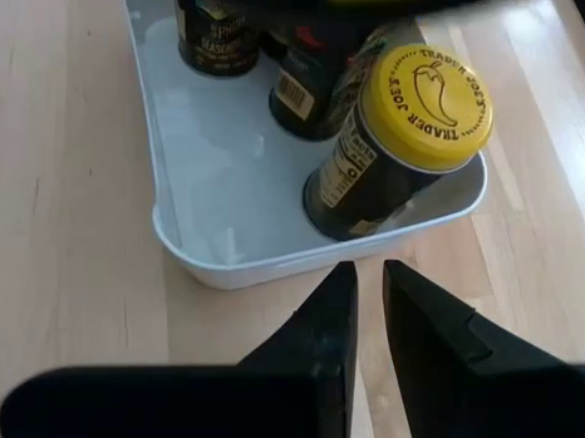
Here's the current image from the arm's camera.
By my estimate, the jar at x=416, y=131 is 14.0 cm from the camera.
The jar at x=416, y=131 is approximately 4.1 cm in width.
